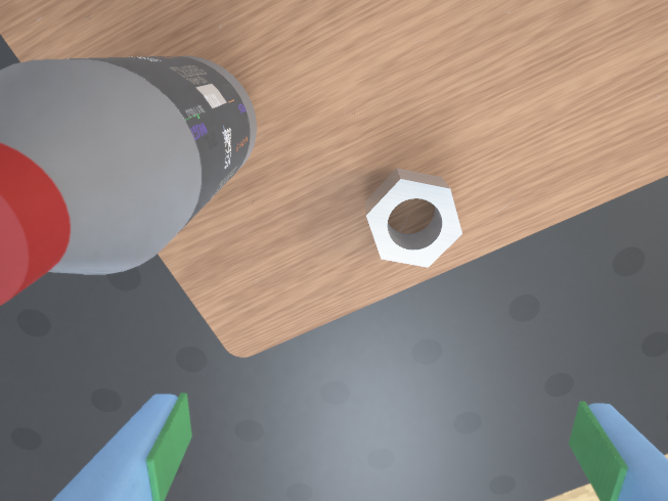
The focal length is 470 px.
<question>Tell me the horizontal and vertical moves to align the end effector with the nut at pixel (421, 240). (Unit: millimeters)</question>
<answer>23 millimeters right / 6 millimeters up.</answer>
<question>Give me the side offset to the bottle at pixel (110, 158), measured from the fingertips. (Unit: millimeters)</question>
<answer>60 millimeters left.</answer>
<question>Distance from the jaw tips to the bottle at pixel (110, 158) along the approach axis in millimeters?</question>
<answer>Approximately 7 millimeters.</answer>
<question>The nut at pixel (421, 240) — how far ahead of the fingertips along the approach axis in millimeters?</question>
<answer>Approximately 108 millimeters.</answer>
